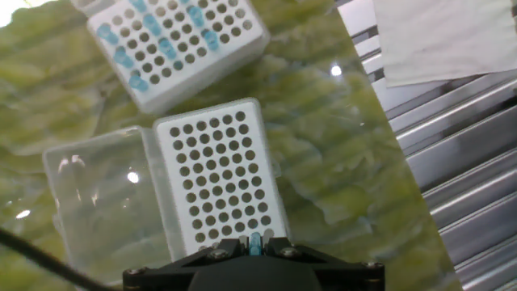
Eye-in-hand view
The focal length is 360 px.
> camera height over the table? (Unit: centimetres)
Around 33.9 cm.
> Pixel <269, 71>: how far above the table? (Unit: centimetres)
Around 0.0 cm.
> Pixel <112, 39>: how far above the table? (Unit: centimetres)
Around 5.9 cm.
